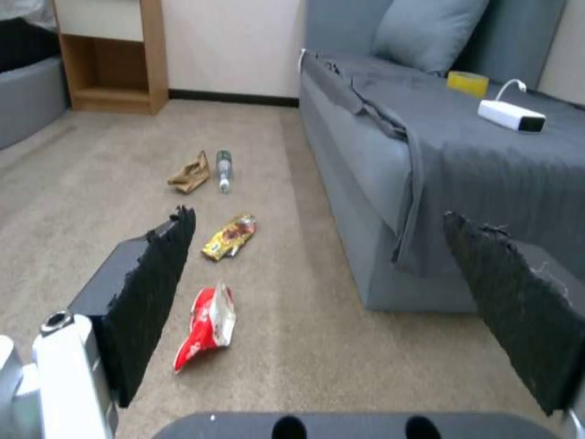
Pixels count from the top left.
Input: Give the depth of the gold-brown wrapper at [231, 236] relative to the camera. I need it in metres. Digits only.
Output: 0.804
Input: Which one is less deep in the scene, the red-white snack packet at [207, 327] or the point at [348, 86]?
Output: red-white snack packet at [207, 327]
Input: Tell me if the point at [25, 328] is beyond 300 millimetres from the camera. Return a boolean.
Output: true
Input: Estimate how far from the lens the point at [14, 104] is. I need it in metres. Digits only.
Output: 1.146
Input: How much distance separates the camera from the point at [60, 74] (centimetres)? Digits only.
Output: 144.7
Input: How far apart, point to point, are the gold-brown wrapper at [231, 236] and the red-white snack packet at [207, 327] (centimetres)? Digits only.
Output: 30.4
